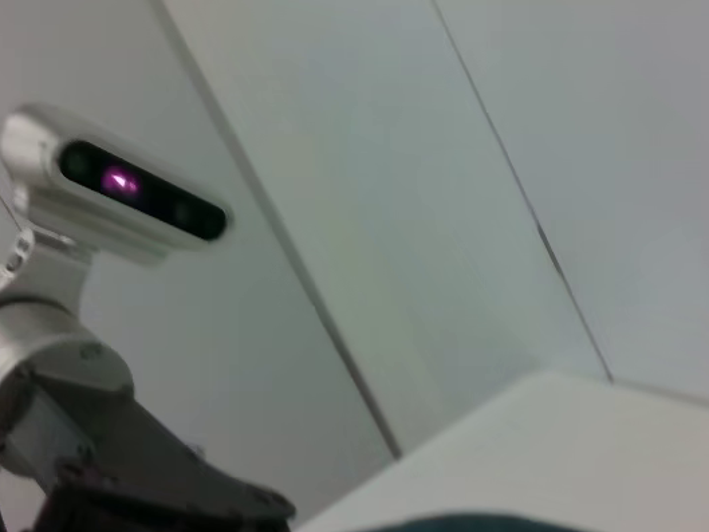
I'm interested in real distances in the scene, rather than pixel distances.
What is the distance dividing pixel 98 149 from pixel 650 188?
0.335 metres

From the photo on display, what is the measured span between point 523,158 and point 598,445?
22.5 cm

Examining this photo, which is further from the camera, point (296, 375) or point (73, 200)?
point (296, 375)

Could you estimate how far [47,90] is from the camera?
1151 millimetres

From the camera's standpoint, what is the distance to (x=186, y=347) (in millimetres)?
1232

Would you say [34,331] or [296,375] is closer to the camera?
[34,331]

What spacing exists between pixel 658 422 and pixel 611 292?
0.346ft

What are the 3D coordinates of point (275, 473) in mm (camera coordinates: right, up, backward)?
(-127, -335, -1303)

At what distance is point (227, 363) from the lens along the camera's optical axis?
4.094 ft

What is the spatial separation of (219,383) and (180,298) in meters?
0.147

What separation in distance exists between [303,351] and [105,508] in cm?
104.2

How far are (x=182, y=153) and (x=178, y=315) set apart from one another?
24.1cm

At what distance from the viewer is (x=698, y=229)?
0.481 m

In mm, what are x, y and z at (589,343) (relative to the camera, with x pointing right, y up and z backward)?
(189, -63, -652)

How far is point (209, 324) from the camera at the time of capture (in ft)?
4.043

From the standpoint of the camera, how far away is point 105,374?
1.001 ft

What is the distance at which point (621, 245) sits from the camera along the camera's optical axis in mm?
549

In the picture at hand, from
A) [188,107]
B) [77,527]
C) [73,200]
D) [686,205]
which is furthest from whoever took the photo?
[188,107]

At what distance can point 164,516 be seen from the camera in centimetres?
22.6

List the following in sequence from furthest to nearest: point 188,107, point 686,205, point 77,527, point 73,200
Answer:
point 188,107 > point 686,205 > point 73,200 > point 77,527

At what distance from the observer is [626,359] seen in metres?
0.618

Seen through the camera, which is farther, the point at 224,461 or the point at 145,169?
the point at 224,461

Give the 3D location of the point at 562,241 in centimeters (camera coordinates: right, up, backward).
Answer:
(15.5, 1.8, -60.3)
